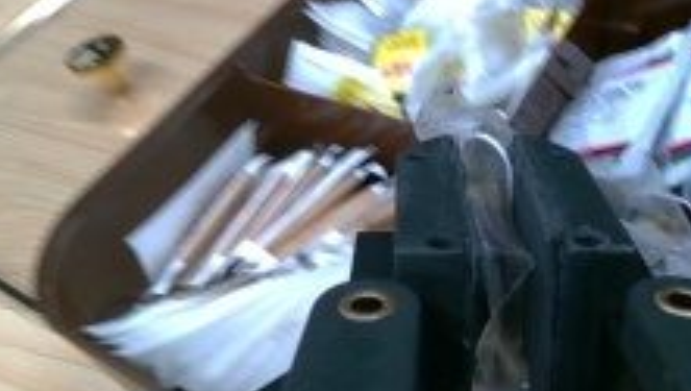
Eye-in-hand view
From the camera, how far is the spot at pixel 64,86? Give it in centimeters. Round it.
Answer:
43 cm
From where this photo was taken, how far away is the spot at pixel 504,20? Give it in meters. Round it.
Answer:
0.28 m
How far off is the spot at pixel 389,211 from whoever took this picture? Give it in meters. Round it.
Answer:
0.23 m
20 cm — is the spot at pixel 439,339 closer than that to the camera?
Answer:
yes
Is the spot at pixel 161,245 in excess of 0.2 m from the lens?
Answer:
yes
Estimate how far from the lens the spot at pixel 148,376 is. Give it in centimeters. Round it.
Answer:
22 cm
